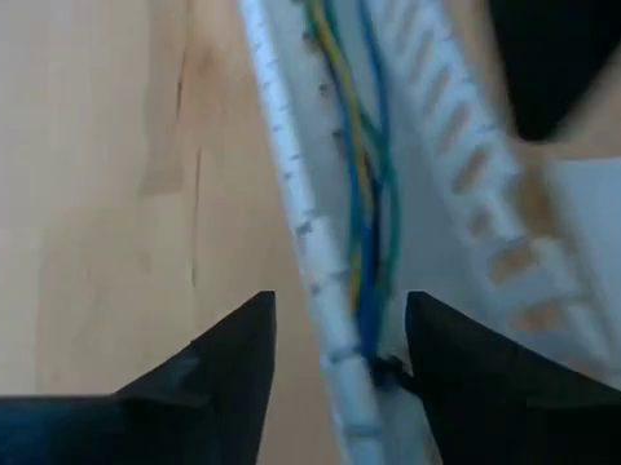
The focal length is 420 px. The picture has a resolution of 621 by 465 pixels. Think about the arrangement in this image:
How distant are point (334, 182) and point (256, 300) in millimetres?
63

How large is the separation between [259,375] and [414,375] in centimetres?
3.7

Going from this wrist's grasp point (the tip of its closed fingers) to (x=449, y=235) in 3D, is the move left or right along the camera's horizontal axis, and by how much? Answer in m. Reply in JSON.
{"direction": "right", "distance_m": 0.039}

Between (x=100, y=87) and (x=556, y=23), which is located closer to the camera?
(x=556, y=23)

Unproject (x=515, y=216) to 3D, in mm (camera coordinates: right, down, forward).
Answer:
(70, -6, 145)

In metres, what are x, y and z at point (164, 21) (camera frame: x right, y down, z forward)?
(-0.062, -0.090, 0.177)

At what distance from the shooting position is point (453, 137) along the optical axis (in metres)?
0.152

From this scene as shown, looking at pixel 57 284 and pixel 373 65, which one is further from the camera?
pixel 373 65

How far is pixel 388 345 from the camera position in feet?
0.411

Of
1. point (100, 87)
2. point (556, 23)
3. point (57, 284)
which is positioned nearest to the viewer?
point (556, 23)

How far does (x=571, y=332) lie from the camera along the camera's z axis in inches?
5.07

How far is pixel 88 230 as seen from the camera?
0.452ft

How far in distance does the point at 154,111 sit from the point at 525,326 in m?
0.149

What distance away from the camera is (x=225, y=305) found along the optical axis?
0.426 ft

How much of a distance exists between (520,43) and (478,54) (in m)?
0.088

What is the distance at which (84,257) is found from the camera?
134mm

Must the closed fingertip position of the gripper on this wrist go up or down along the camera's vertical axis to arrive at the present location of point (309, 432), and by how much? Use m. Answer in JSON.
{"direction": "down", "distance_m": 0.036}

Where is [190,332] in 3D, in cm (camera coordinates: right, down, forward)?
(-3.6, 3.0, 12.6)

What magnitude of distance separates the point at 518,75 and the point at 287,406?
0.105m

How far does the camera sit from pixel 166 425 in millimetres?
40

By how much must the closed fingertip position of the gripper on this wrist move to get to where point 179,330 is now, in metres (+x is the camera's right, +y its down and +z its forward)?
(-0.048, 0.010, 0.017)

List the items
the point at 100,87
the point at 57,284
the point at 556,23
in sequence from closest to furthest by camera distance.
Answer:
the point at 556,23 → the point at 57,284 → the point at 100,87

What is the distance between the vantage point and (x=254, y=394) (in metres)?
0.078

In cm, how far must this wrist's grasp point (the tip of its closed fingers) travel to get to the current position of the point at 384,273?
3.1

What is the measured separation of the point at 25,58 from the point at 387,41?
0.481 feet

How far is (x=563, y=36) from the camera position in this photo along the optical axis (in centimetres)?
9.2
